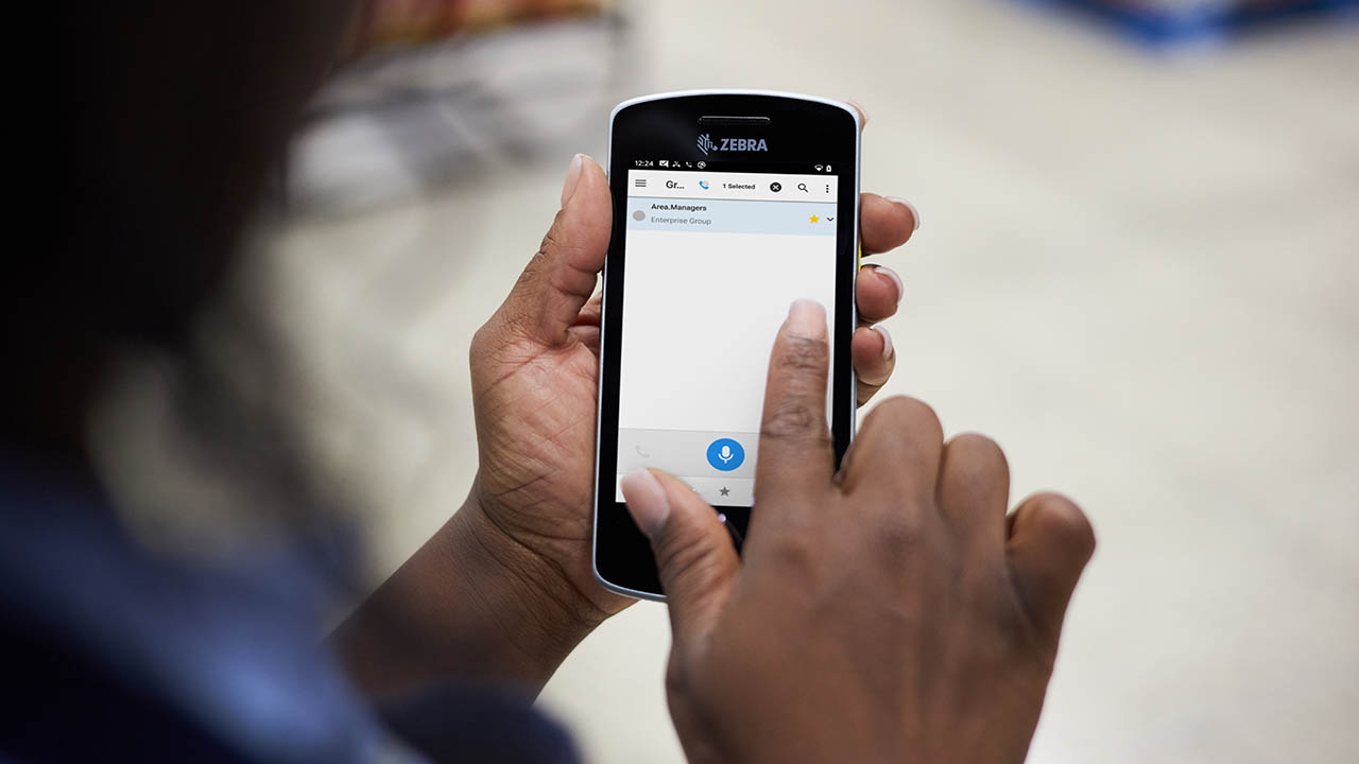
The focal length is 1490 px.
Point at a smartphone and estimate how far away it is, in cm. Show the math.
Pixel: (717, 294)
Edges: (639, 595), (766, 94)
Span in pixels = sqrt((766 - 639)^2 + (595 - 94)^2) = 517 px
Real span ≈ 14.0 cm
Depth = focal length * real span / span in pixels = 1490 * 14.0 / 517 = 40.3 cm
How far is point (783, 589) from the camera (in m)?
0.307
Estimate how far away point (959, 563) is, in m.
0.320
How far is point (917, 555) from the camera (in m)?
0.315
